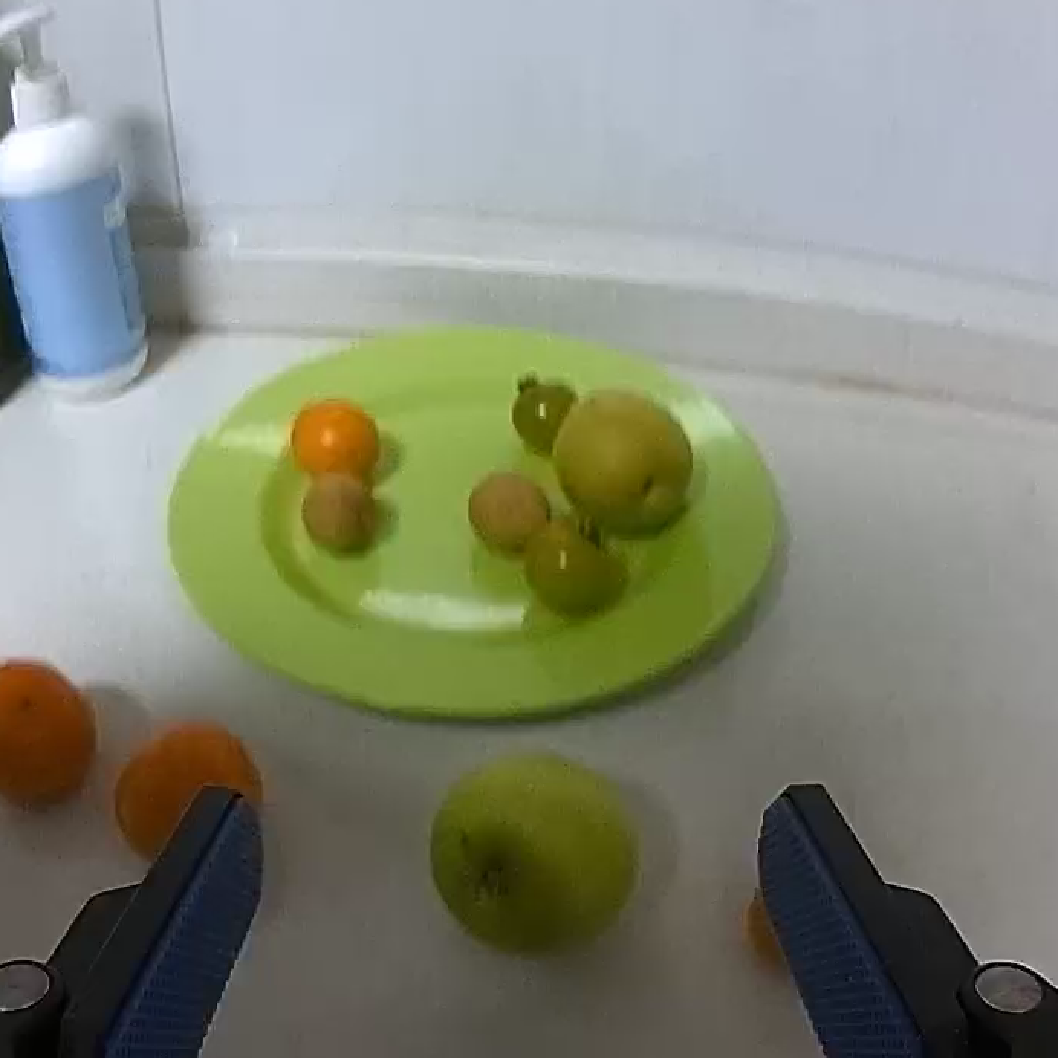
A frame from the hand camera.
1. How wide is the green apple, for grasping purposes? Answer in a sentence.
In reality, the green apple is 1.9 in wide.
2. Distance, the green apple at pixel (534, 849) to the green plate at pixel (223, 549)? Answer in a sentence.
The estimated distance from the green plate to the green apple is 6.6 in.
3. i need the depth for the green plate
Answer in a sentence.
Looking through the camera, the green plate is about 12.5 in away.
